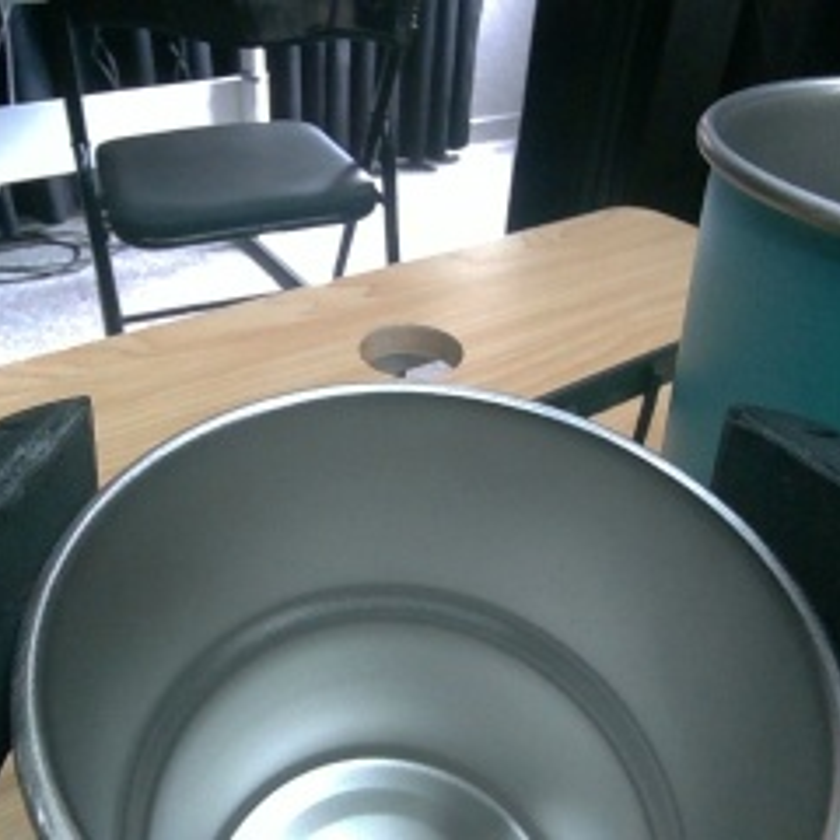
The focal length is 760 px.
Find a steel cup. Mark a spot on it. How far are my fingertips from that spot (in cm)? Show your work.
Where the fingertips would meet: at (397, 471), depth ~ 11.4 cm
Steel cup: at (432, 614), depth ~ 10.3 cm
Forward = object depth - fingertip depth = 10.3 - 11.4 = -1.1 cm
Right of the fingertips ~ 0.4 cm
Down from the fingertips ~ 1.9 cm
Straight-line distance = sqrt(forward**2 + right**2 + down**2) = sqrt((-1.1)**2 + 0.4**2 + 1.9**2) = 2.2 cm
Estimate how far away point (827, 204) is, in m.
0.087
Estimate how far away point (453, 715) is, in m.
0.106
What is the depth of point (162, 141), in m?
1.183
